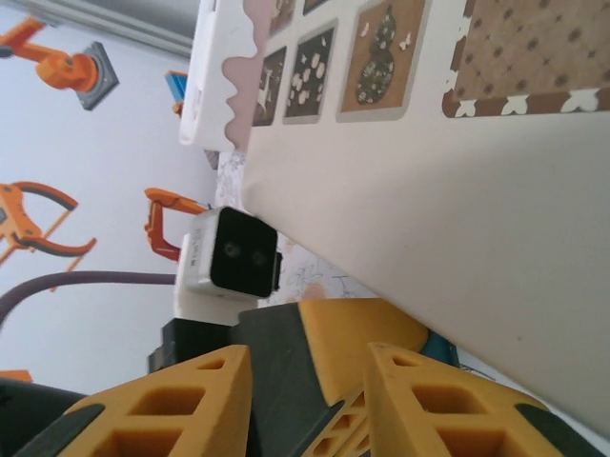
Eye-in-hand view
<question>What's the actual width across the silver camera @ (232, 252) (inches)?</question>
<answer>2 inches</answer>
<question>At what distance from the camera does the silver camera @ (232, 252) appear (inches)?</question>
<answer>7 inches</answer>
